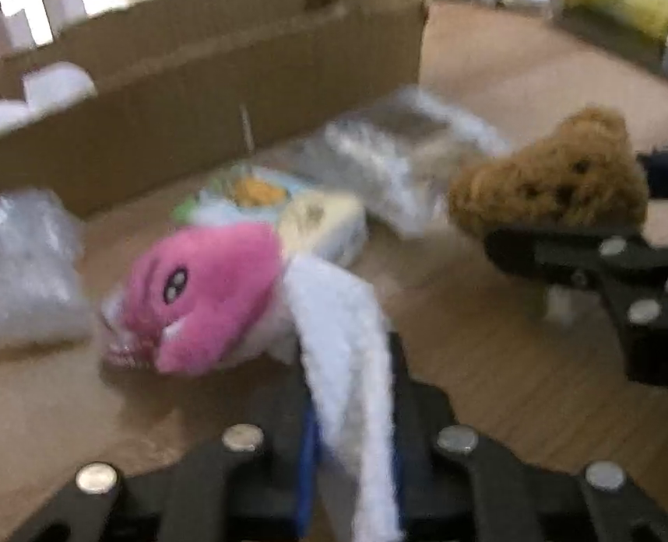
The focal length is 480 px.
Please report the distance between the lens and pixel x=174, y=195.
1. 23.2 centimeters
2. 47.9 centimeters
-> 1
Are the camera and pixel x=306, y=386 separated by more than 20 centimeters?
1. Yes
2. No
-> 2
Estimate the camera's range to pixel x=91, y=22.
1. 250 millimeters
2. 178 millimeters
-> 1
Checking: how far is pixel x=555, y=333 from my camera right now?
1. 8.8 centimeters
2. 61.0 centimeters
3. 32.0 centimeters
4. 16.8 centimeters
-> 4
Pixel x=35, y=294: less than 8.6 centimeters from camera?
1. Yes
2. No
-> 2
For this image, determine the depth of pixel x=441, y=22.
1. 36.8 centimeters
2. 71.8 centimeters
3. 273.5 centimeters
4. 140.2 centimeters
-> 1
